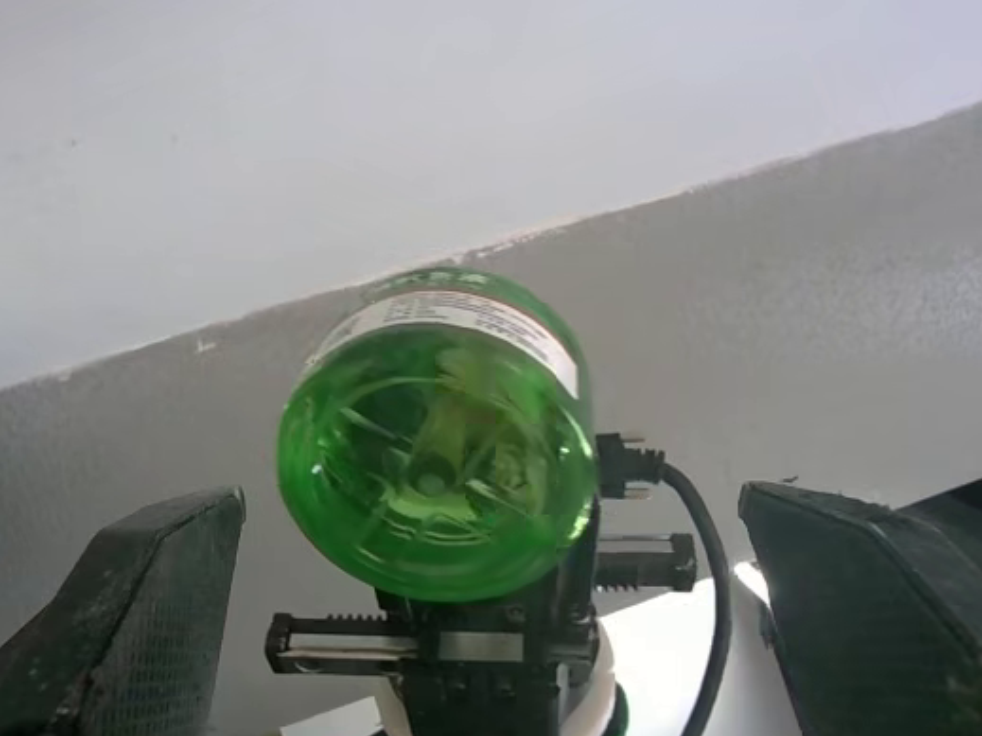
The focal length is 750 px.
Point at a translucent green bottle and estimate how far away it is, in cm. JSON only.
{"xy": [438, 455], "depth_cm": 12.2}
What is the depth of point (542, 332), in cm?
13.1
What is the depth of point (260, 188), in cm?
41.1
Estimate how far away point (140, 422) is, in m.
0.66
